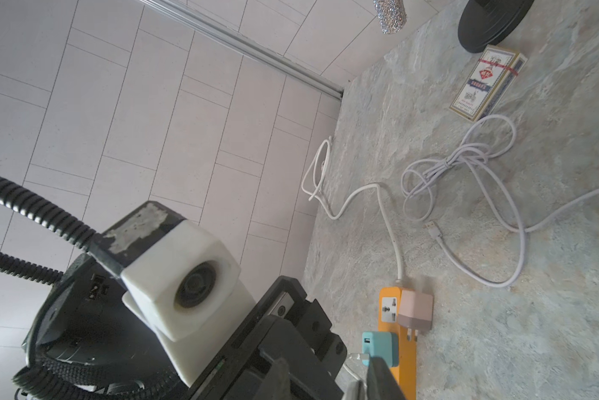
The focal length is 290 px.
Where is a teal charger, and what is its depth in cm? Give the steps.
Position in the image: (381, 344)
Edges: (362, 349), (398, 349)
Apparent span = 398 - 362 = 36 px
Actual span ≈ 5.0 cm
Depth = focal length · actual span / apparent span = 290 · 5.0 / 36 = 40.3 cm
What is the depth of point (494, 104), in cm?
38.5
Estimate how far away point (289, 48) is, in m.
0.783
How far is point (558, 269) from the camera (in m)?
0.280
